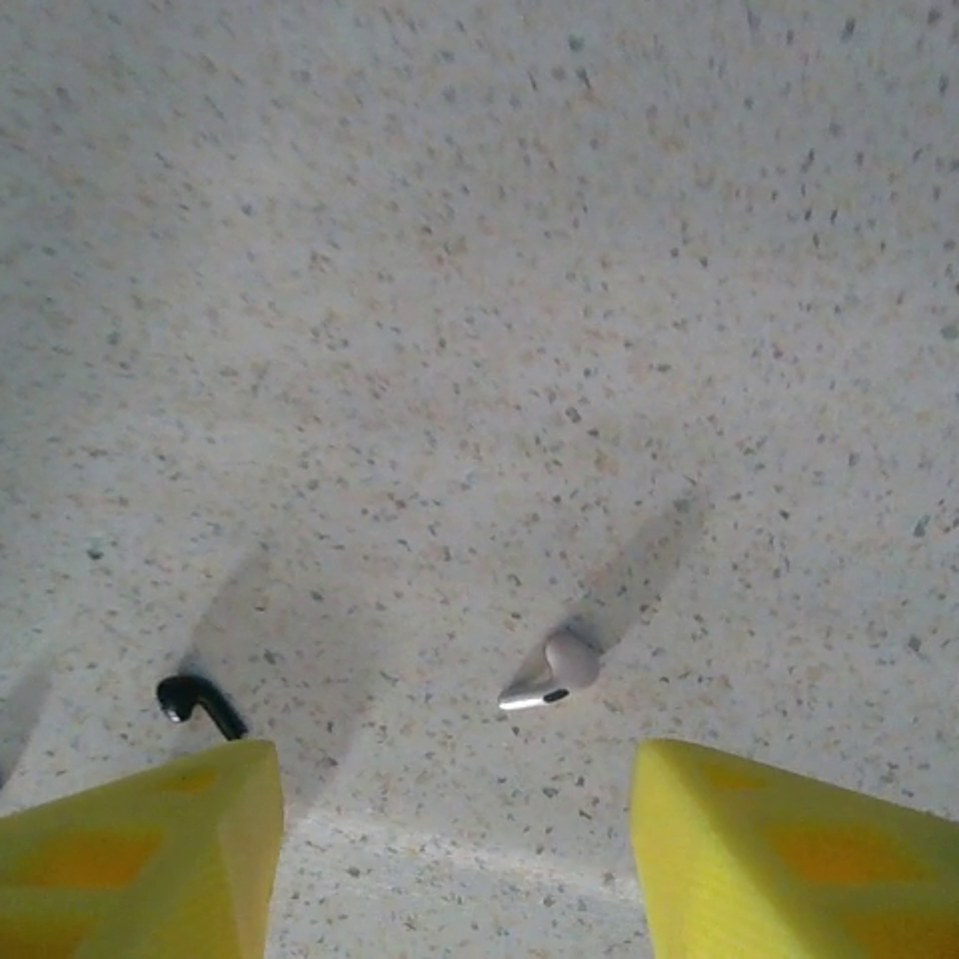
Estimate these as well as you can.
**Question:** If a right-to-left scan line sweeps across the photo, does it pass the gripper after or before the black earbud at pixel column 200, row 702?
(1) after
(2) before
**Answer:** (2) before

**Question:** Switching this landscape shot to portrait by rotating it 90 degrees to the right, is the pale pink earbud at pixel column 556, row 672 above or below the black earbud at pixel column 200, row 702?
(1) below
(2) above
**Answer:** (1) below

